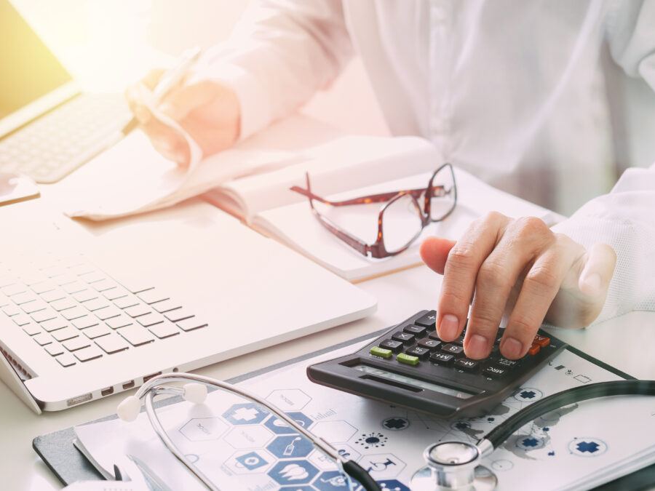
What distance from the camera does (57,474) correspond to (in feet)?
1.24

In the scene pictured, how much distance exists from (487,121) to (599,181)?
228 millimetres

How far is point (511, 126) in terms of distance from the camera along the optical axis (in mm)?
905

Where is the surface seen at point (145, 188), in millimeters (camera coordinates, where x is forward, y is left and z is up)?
(795, 192, 61)

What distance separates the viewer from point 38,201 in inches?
31.7

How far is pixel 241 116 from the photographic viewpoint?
0.90m

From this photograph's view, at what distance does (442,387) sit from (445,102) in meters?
0.63

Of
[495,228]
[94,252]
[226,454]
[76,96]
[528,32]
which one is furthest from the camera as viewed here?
[76,96]

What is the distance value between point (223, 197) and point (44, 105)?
1.23ft

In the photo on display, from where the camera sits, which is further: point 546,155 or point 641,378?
point 546,155

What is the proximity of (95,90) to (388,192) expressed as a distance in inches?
21.8

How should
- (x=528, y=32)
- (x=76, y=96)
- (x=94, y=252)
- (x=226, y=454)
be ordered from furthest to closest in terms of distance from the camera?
(x=76, y=96) > (x=528, y=32) > (x=94, y=252) > (x=226, y=454)

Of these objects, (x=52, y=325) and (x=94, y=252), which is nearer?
(x=52, y=325)

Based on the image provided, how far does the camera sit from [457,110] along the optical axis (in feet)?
3.13

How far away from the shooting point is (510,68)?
0.87 metres

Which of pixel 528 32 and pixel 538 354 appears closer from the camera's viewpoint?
pixel 538 354

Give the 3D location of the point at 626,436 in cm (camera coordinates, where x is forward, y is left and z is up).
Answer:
(36, -14, -9)

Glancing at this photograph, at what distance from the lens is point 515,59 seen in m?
0.86

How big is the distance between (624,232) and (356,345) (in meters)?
0.22

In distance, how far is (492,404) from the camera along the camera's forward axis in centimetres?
38

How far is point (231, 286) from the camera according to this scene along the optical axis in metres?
0.58

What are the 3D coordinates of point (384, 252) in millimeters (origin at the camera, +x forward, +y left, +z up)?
(627, -48, -6)

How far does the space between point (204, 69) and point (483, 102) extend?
0.35 metres
